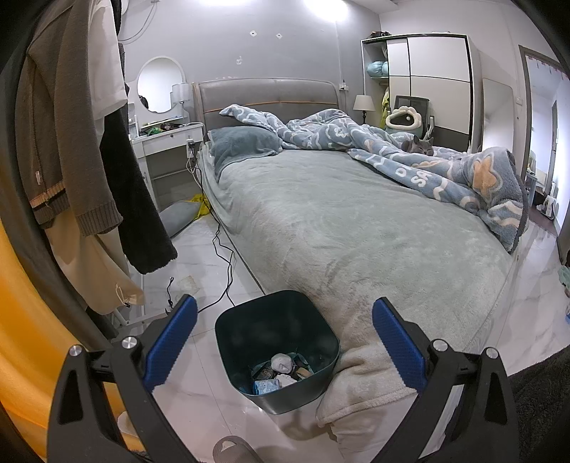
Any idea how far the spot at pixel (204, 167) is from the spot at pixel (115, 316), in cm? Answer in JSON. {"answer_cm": 108.5}
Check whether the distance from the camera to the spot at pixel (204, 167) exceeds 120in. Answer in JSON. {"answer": false}
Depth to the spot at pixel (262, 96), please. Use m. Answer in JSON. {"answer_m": 1.677}
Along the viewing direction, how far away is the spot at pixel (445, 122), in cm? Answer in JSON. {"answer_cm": 158.6}
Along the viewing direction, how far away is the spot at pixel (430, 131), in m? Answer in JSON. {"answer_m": 1.722}
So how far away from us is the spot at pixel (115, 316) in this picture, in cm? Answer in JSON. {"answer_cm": 60.0}
